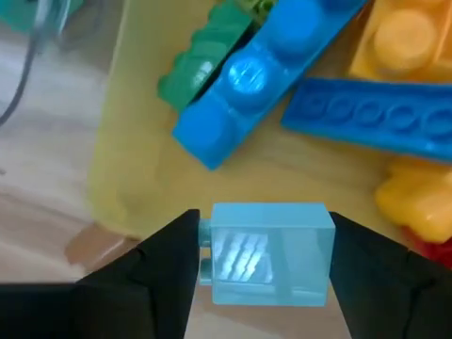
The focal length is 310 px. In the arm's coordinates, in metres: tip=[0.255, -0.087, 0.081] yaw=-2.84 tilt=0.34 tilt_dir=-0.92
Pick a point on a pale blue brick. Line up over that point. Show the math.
Pale blue brick: pixel (268, 254)
Going straight down, the gripper lands at: (263, 222)
Error right in the picture ≈ 0.002 m
Error up in the picture ≈ -0.006 m
Picture right, in the arm's axes = (cos(yaw), sin(yaw)) = (cos(-2.84), sin(-2.84)) = (-0.955, -0.297)
Picture up, in the arm's axes = (-sin(yaw), cos(yaw)) = (0.297, -0.955)
Move = error right × picture right + error up × picture up = 0.002 × (-0.955, -0.297) + (-0.006) × (0.297, -0.955) = (-0.004, 0.005) m
Goal = tip + move = (0.255, -0.087) + (-0.004, 0.005) = (0.251, -0.082) m
Length of the move = √((-0.004)² + 0.005²) = 0.006 m
Lined up already (within 0.02 m)? 0.006 < 0.02, so yes
